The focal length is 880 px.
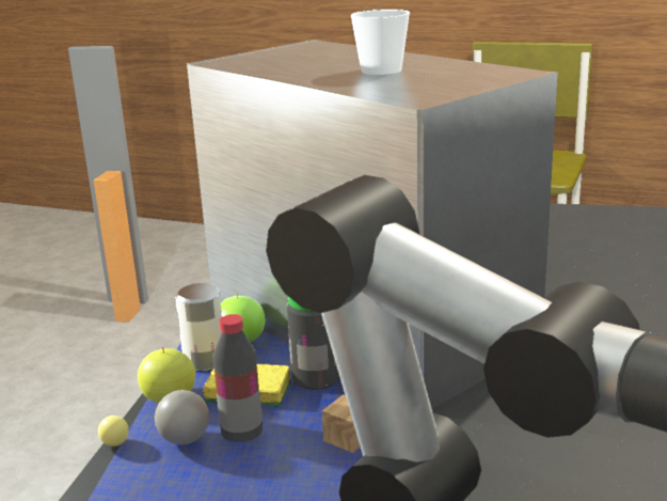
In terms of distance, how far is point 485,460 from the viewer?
3.615ft

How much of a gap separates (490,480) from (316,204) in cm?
47.7

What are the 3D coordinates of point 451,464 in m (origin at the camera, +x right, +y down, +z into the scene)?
(0.114, 0.206, 0.850)

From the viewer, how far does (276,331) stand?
1.42 meters

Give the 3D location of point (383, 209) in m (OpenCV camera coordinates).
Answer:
(0.045, -0.037, 0.800)

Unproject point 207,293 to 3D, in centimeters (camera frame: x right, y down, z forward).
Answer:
(-18.8, 6.3, 130.4)

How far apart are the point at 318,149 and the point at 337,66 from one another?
0.18 metres

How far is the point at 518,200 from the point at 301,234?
528mm

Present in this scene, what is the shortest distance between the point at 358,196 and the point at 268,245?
94 mm

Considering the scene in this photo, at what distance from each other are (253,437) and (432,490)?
1.301 feet

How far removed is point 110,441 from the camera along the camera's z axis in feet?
3.74

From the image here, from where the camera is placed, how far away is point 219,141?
1385 mm

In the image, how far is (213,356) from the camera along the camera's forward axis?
1130mm

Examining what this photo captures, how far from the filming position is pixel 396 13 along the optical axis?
1.27 meters

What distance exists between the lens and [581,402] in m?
0.71

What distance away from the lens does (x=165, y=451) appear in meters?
1.14

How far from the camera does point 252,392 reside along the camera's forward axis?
1.14 metres
